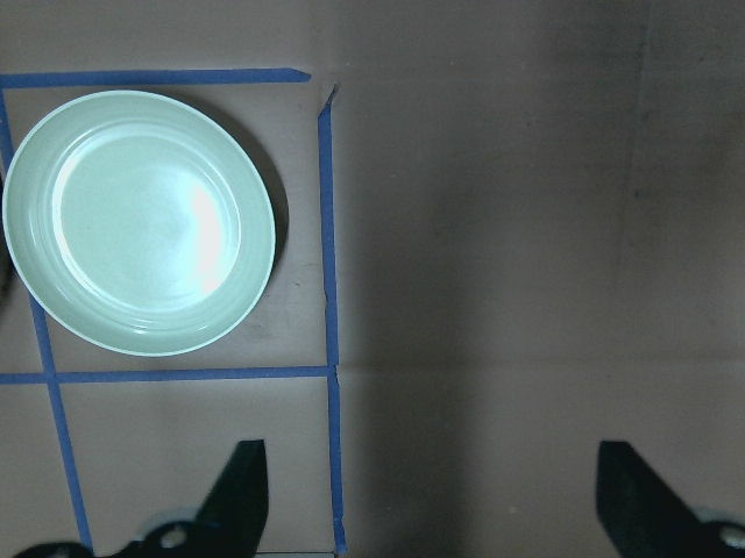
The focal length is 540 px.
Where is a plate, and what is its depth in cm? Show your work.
Position in the image: (137, 221)
Endpoints: (138, 92), (138, 353)
Size in the image = 353 − 92 = 261 px
Physical size ≈ 20.1 cm
Depth = focal length × physical size / size in the image = 540 × 20.1 / 261 = 41.6 cm
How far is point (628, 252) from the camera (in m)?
0.44
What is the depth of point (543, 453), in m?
0.49
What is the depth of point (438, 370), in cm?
46.7
